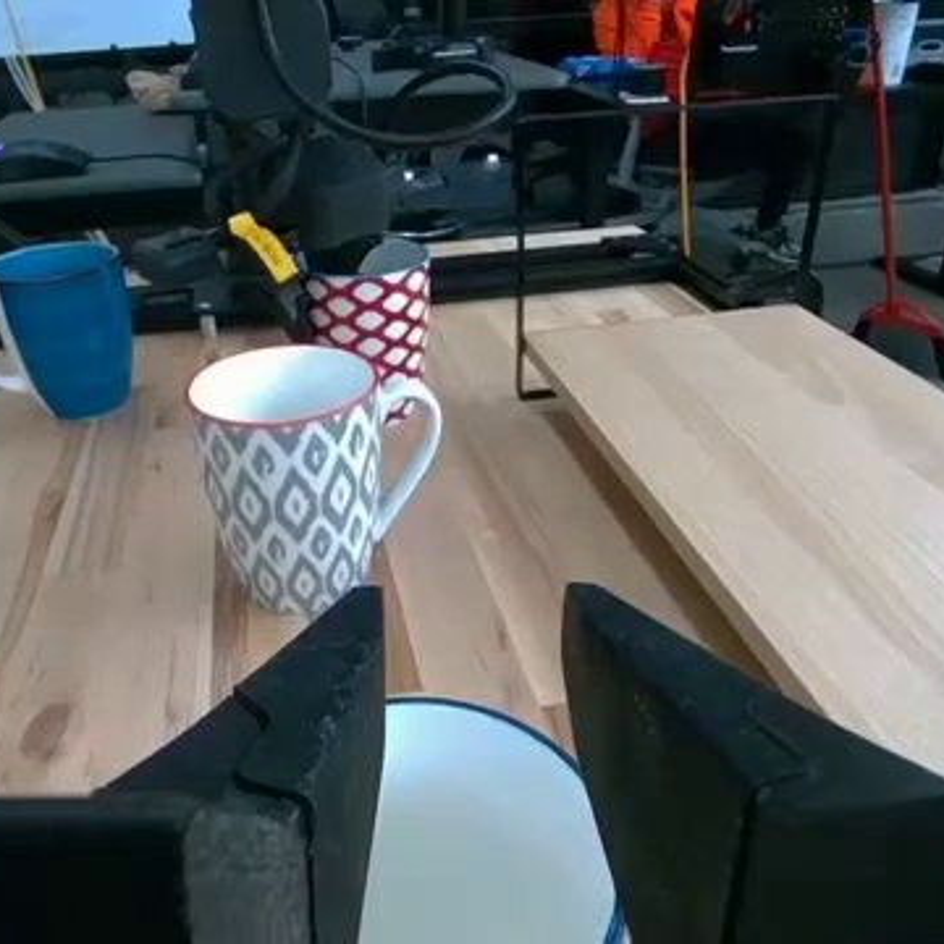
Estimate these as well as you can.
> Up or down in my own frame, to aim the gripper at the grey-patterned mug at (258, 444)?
Down
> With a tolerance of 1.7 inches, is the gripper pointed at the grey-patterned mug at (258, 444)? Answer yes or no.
No
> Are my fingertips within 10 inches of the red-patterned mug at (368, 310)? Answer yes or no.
No
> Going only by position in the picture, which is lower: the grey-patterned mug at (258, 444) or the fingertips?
The fingertips
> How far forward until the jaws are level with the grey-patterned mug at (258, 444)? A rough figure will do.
About 9 inches
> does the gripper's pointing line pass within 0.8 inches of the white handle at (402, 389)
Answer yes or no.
No
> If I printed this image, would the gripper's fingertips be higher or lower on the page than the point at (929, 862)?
Higher
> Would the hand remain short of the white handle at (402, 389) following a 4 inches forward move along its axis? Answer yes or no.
Yes
